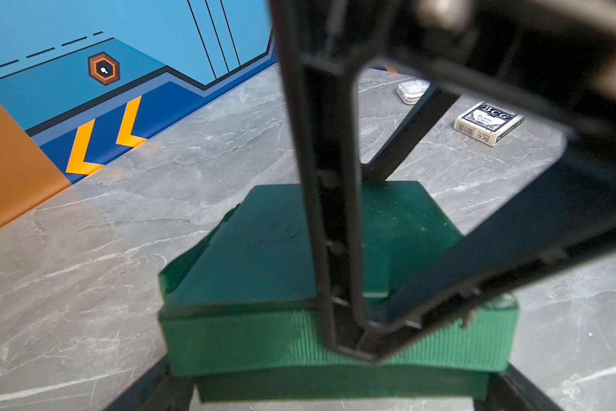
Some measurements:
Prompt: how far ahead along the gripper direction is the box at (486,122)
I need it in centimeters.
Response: 35.9 cm

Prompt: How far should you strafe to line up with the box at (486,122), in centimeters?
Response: right 22.9 cm

